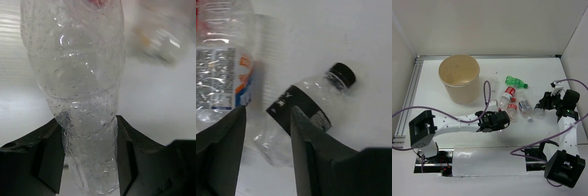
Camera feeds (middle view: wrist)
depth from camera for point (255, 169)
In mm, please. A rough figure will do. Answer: 278
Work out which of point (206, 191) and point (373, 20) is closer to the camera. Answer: point (206, 191)
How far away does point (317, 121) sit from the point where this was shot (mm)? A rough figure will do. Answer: 228
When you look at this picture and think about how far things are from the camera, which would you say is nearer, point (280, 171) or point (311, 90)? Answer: point (311, 90)
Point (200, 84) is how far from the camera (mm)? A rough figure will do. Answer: 225
